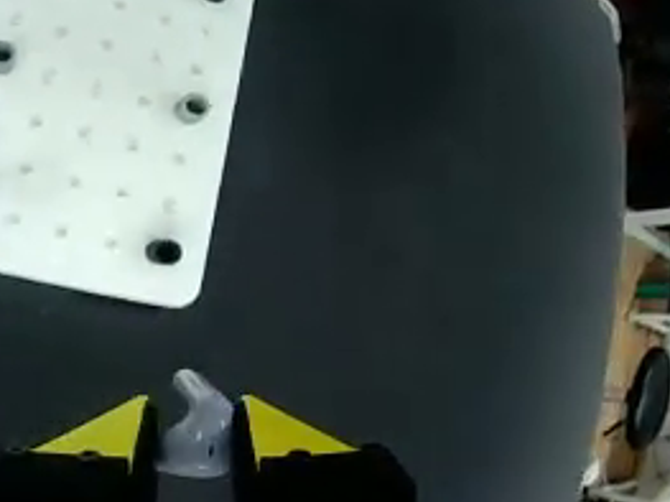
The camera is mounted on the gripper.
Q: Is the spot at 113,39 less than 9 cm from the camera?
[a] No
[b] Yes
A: a
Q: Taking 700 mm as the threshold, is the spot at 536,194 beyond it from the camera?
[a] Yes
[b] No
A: b
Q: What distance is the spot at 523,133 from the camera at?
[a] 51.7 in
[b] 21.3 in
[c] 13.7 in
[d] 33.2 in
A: c
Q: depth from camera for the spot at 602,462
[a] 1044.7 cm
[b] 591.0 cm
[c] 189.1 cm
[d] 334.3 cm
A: c
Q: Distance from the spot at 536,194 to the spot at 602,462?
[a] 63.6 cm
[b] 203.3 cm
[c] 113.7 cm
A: b
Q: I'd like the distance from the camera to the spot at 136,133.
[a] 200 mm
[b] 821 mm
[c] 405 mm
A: a
